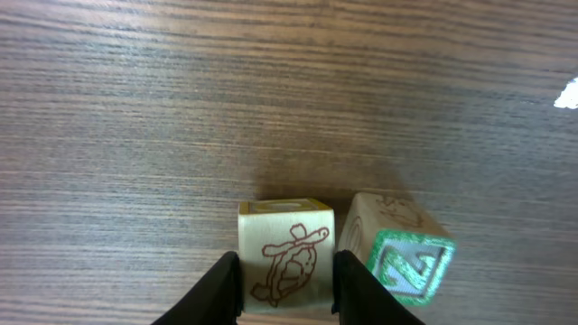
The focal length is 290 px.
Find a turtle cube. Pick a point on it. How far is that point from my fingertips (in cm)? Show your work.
Where the fingertips would meet: pixel (287, 266), depth ≈ 9.5 cm
Turtle cube: pixel (285, 226), depth ≈ 9.0 cm
Forward = object depth - fingertip depth = 9.0 - 9.5 = -0.5 cm
Right of the fingertips ≈ 0.0 cm
Down from the fingertips ≈ -1.4 cm
Total distance = √(forward² + right² + down²) = √((-0.5)² + 0.0² + (-1.4)²) = 1.5 cm
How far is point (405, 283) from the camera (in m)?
0.10
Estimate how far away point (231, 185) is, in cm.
12.4
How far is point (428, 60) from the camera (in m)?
0.11
